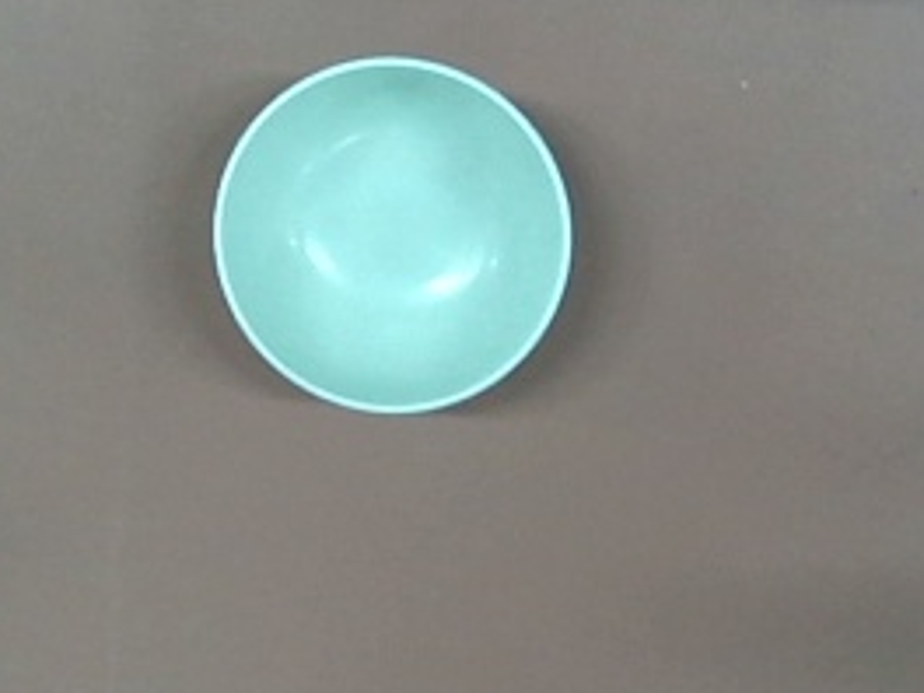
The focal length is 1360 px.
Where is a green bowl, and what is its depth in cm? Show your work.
Position in the image: (393, 208)
Edges: (392, 57), (392, 411)
Span in the image = 411 − 57 = 354 px
Real span ≈ 13.6 cm
Distance from the camera = focal length × real span ÷ span in the image = 1360 × 13.6 ÷ 354 = 52.2 cm
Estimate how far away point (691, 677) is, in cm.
61.1
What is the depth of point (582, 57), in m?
0.549
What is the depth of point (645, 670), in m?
0.610
